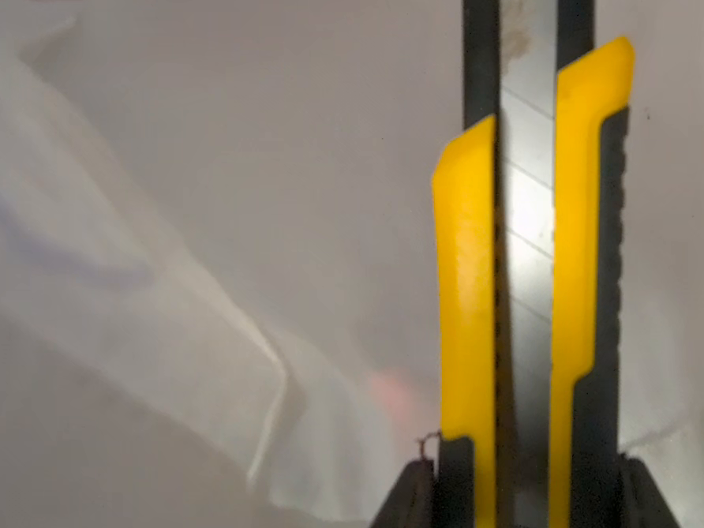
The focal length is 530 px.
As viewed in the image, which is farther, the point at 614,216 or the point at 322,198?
the point at 322,198

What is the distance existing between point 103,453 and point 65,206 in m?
0.088

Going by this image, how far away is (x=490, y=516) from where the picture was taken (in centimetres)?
8.2

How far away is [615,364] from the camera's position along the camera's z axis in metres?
0.076

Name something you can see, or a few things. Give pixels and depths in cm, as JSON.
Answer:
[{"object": "yellow-and-black art knife", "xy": [529, 259], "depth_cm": 7.6}, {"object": "pouch", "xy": [164, 144], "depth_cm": 22.9}]

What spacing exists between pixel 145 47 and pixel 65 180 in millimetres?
56

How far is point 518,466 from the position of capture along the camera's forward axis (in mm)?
81

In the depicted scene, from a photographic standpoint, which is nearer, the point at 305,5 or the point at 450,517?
the point at 450,517

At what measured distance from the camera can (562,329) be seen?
0.076 meters

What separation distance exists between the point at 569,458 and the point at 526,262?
1.12 inches

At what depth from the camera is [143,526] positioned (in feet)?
0.780

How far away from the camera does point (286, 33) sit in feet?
0.694

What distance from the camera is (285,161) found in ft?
0.702

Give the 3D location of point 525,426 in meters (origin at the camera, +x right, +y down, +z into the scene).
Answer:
(0.027, 0.023, 0.080)

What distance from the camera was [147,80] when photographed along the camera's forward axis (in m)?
0.230

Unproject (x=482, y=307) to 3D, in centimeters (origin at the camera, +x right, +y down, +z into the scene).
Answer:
(2.0, 0.6, 7.8)

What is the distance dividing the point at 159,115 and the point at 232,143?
3.0cm
